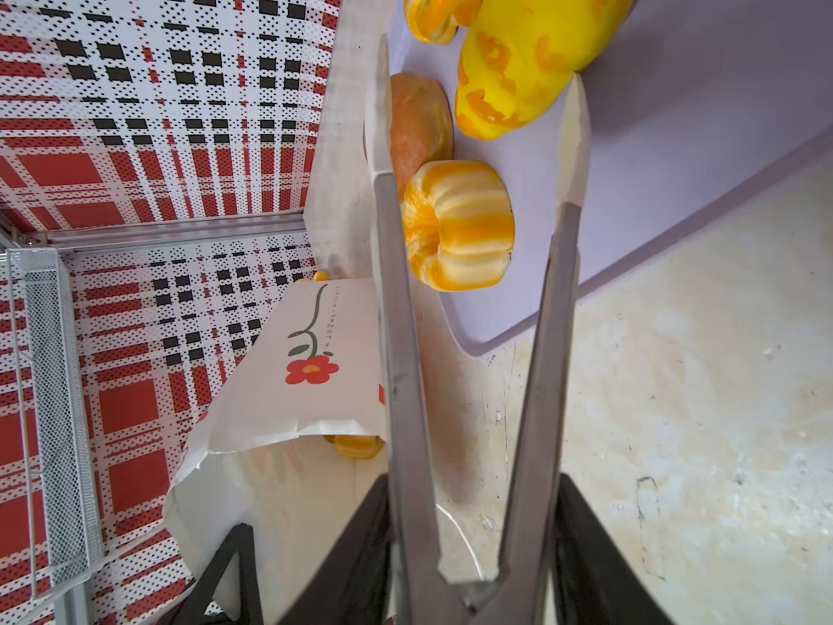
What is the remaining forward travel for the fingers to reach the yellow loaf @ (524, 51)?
4.9 inches
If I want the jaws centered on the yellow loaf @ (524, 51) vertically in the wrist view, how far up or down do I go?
up 4.0 inches
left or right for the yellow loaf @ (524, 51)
right
